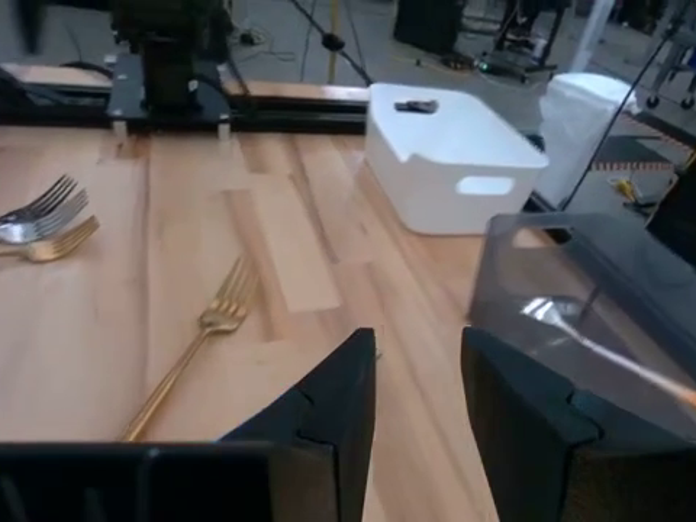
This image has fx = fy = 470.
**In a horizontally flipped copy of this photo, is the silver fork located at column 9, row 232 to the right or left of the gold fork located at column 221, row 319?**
right

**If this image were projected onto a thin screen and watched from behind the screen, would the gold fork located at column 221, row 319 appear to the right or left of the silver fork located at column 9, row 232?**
left

